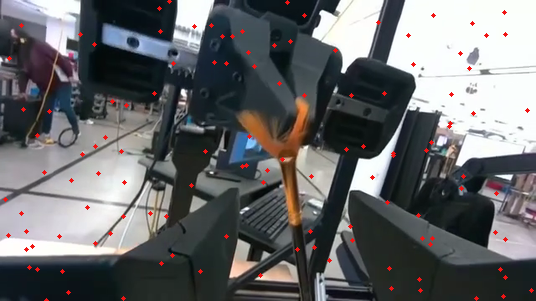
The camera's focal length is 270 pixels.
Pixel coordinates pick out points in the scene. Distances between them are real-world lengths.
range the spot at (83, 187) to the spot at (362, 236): 3.4 m
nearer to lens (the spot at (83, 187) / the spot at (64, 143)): The spot at (83, 187)
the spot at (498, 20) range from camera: 3.2 m
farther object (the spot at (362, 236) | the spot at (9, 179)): The spot at (9, 179)
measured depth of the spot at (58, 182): 2.8 m
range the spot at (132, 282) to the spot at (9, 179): 3.6 m
